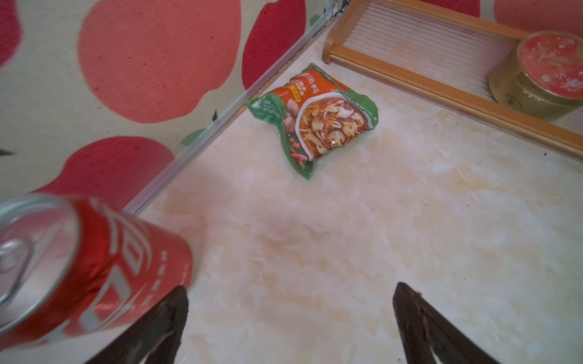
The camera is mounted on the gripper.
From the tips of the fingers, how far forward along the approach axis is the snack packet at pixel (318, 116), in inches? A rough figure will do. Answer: 7
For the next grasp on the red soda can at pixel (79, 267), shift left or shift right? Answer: left
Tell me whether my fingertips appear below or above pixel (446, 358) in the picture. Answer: above
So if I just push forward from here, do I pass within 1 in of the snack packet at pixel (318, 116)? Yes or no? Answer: no
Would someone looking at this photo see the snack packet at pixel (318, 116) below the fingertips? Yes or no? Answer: no
